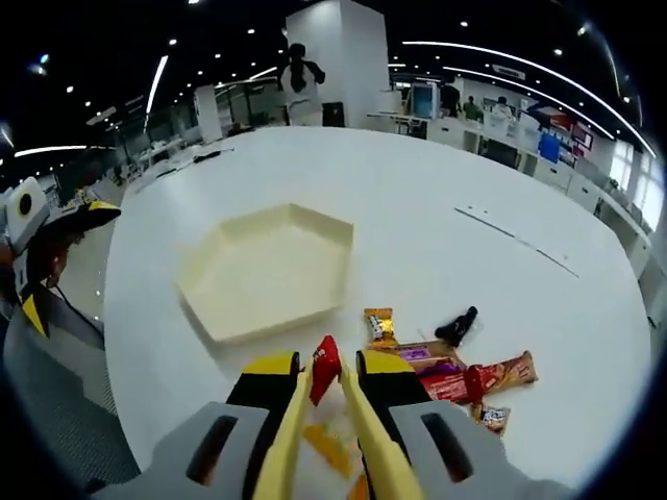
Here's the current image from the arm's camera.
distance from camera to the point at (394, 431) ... 4.7 centimeters
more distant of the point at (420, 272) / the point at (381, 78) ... the point at (381, 78)
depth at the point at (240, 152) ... 82.8 centimeters
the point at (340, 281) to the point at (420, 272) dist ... 9.8 centimeters
